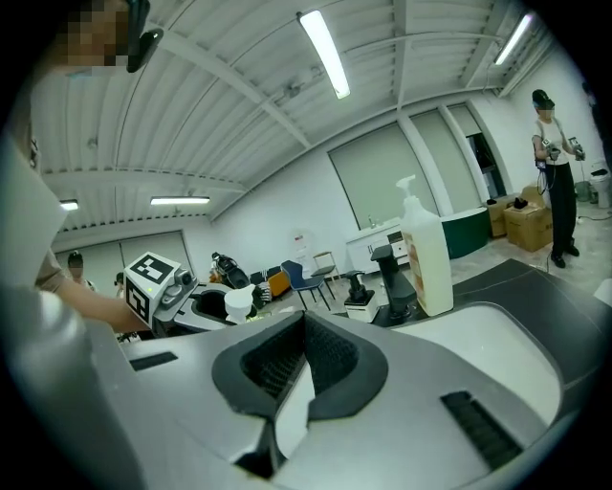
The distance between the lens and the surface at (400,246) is 7 feet.
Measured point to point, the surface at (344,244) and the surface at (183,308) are 9 feet apart.
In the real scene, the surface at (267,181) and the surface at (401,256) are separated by 11 feet, point to point.
